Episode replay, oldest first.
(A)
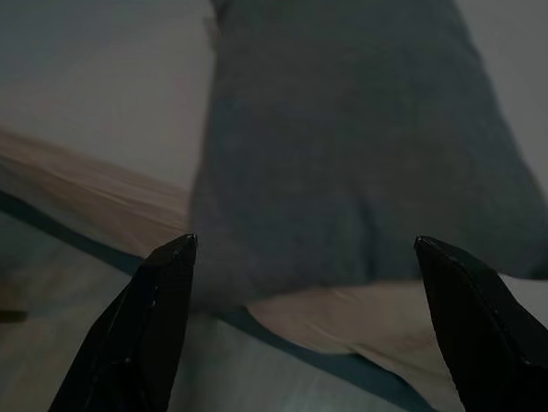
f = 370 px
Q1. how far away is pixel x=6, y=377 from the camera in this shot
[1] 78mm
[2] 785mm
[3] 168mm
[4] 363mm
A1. 2

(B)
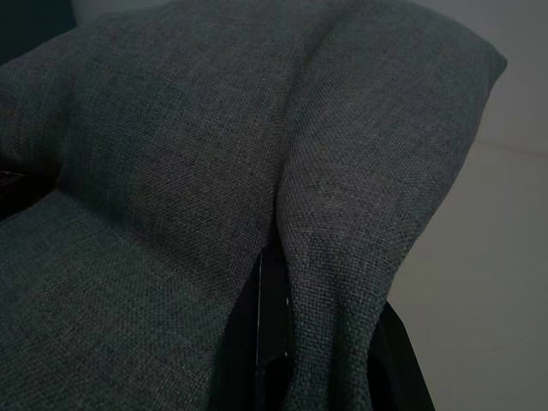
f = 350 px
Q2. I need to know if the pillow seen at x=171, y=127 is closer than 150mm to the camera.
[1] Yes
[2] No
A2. 1

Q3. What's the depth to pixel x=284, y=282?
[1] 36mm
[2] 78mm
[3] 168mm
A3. 2

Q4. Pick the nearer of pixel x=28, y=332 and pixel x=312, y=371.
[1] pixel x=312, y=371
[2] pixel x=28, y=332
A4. 1

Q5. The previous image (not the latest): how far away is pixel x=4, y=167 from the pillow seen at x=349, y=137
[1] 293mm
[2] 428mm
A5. 2

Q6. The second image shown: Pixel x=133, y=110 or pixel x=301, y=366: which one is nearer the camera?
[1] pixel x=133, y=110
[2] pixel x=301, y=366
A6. 2

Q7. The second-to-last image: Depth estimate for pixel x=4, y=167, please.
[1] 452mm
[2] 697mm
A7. 1

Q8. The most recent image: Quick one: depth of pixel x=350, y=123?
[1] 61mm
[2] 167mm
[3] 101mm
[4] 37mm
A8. 3

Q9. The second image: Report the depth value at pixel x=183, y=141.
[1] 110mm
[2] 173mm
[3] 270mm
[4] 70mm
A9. 1

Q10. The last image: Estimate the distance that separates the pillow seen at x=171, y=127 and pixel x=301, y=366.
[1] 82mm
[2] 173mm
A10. 1

